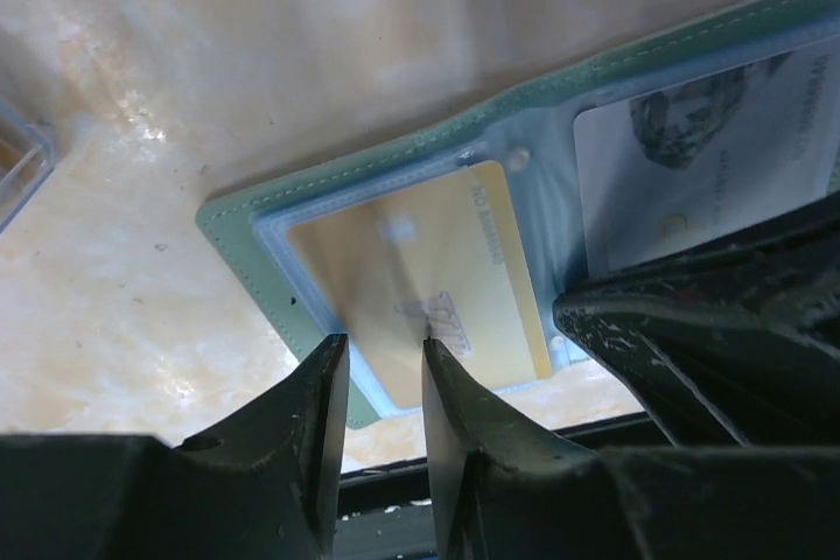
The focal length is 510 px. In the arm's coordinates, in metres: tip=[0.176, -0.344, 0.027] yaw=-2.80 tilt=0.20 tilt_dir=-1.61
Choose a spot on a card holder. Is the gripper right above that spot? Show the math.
Card holder: pixel (656, 146)
Going straight down, the gripper lands at: (380, 335)
Gap right in the image ≈ 0.063 m
Gap up in the image ≈ 0.059 m
Image right, in the arm's axes = (cos(yaw), sin(yaw)) = (cos(-2.80), sin(-2.80)) = (-0.942, -0.335)
Image up, in the arm's axes = (-sin(yaw), cos(yaw)) = (0.335, -0.942)
Move = gap right * image right + gap up * image up = 0.063 * (-0.942, -0.335) + 0.059 * (0.335, -0.942) = (-0.040, -0.077) m
New position = tip + move = (0.176, -0.344) + (-0.040, -0.077) = (0.136, -0.421) m
Distance to move = sqrt((-0.040)^2 + (-0.077)^2) = 0.087 m
Lined up (within 0.02 m)? 0.087 >= 0.02, so no
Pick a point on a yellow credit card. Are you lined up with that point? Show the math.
Yellow credit card: pixel (412, 257)
Going straight down, the gripper lands at: (380, 335)
Gap right in the image ≈ 0.008 m
Gap up in the image ≈ 0.029 m
Image right, in the arm's axes = (cos(yaw), sin(yaw)) = (cos(-2.80), sin(-2.80)) = (-0.942, -0.335)
Image up, in the arm's axes = (-sin(yaw), cos(yaw)) = (0.335, -0.942)
Move = gap right * image right + gap up * image up = 0.008 * (-0.942, -0.335) + 0.029 * (0.335, -0.942) = (0.002, -0.030) m
New position = tip + move = (0.176, -0.344) + (0.002, -0.030) = (0.178, -0.374) m
Distance to move = sqrt(0.002^2 + (-0.030)^2) = 0.030 m
Lined up (within 0.02 m)? 0.030 >= 0.02, so no
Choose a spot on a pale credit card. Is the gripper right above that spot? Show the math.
Pale credit card: pixel (705, 154)
Going straight down, the gripper lands at: (380, 335)
Gap right in the image ≈ 0.076 m
Gap up in the image ≈ 0.057 m
Image right, in the arm's axes = (cos(yaw), sin(yaw)) = (cos(-2.80), sin(-2.80)) = (-0.942, -0.335)
Image up, in the arm's axes = (-sin(yaw), cos(yaw)) = (0.335, -0.942)
Move = gap right * image right + gap up * image up = 0.076 * (-0.942, -0.335) + 0.057 * (0.335, -0.942) = (-0.052, -0.079) m
New position = tip + move = (0.176, -0.344) + (-0.052, -0.079) = (0.124, -0.423) m
Distance to move = sqrt((-0.052)^2 + (-0.079)^2) = 0.095 m
Lined up (within 0.02 m)? 0.095 >= 0.02, so no
